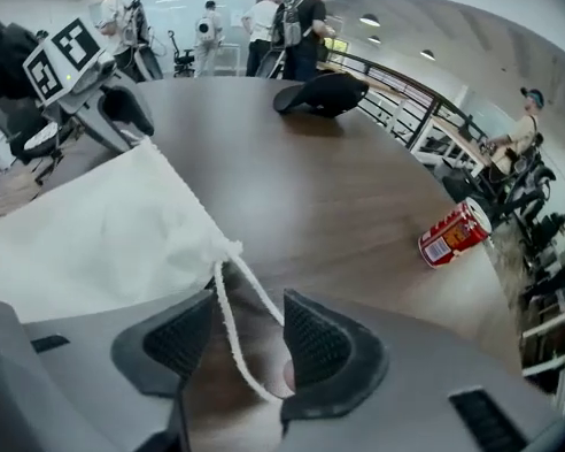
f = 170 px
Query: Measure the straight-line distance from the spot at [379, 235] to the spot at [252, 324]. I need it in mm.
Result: ~180 millimetres
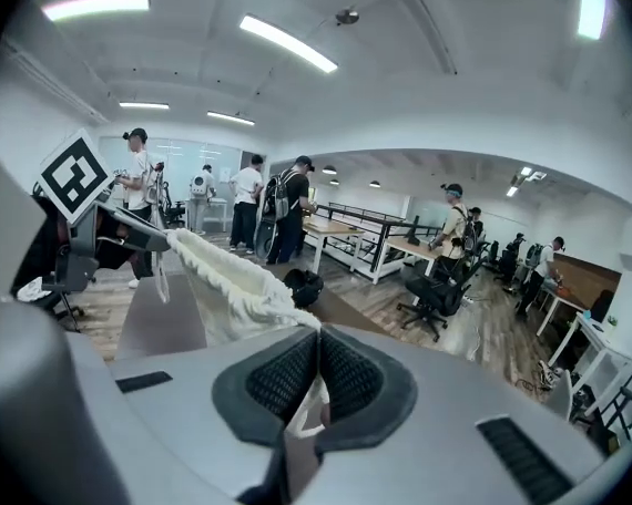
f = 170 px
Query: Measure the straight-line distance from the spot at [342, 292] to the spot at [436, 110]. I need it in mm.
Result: ~2902 millimetres
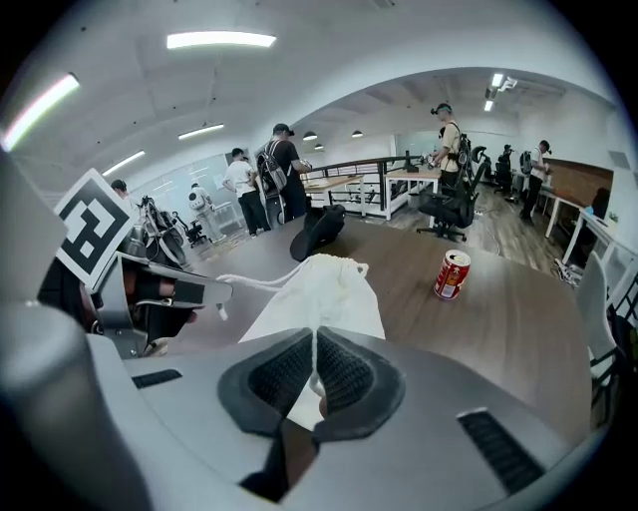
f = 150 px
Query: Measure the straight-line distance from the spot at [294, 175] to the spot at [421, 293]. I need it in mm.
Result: ~1678 millimetres
